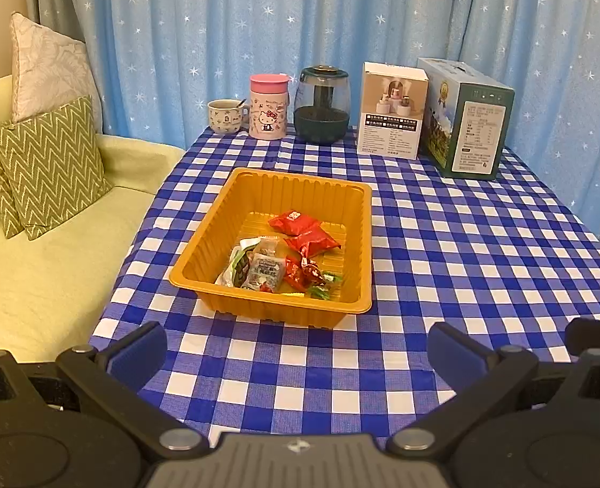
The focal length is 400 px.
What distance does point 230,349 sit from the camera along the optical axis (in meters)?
0.423

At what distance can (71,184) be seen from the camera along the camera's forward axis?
1.155m

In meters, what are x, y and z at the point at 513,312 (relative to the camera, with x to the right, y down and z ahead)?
(0.291, 0.096, 0.484)

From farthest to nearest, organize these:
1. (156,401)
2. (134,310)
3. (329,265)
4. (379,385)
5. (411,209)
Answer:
1. (411,209)
2. (329,265)
3. (134,310)
4. (379,385)
5. (156,401)

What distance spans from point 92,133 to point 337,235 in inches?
41.46

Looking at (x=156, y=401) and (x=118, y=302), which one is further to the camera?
(x=118, y=302)

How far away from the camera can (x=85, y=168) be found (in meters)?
1.193

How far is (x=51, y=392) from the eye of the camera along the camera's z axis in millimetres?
81

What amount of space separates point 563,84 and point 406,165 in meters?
0.590

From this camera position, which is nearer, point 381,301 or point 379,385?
point 379,385

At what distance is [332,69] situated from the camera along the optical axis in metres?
0.815

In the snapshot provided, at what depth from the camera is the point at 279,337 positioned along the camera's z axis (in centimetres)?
44.3

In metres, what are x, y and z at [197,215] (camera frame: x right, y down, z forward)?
(-0.165, -0.046, 0.626)

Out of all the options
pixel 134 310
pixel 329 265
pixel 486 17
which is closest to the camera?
pixel 134 310

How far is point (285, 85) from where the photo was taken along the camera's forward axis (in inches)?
33.13

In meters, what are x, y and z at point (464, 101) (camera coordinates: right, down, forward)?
(0.315, -0.270, 0.684)

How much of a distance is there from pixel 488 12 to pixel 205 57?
85.4 cm

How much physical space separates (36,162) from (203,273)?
3.116 ft

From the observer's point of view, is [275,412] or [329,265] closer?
[275,412]

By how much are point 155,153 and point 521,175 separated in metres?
1.116

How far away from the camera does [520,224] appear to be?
2.142ft

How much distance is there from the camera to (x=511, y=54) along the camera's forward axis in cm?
88.2

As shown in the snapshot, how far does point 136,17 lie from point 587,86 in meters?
1.450
